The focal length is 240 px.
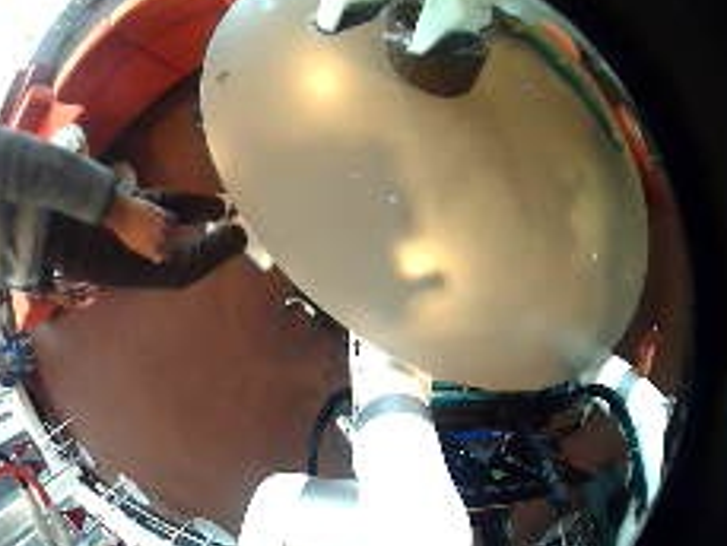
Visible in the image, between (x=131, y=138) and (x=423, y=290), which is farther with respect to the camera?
(x=131, y=138)

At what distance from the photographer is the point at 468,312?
301 mm

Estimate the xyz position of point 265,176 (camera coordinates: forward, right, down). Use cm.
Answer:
(28.4, -11.7, -13.0)

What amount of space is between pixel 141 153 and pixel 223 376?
1521 millimetres

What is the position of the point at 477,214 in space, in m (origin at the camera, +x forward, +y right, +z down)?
(0.290, 0.139, -0.072)

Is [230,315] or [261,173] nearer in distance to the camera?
[261,173]

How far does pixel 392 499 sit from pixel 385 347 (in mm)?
195

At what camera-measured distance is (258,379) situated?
104.2cm

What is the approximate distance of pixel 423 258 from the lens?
0.295m

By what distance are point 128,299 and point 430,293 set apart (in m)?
1.743

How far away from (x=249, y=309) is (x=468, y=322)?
98.4cm

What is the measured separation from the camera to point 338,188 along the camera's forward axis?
287 mm

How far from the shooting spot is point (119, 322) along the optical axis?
1030 millimetres

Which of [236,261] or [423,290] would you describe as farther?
[236,261]

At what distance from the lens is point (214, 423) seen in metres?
1.063

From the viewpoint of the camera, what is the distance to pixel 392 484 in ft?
0.442

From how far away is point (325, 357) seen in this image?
105.1 centimetres

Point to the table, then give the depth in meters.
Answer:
(449,217), 0.290 meters
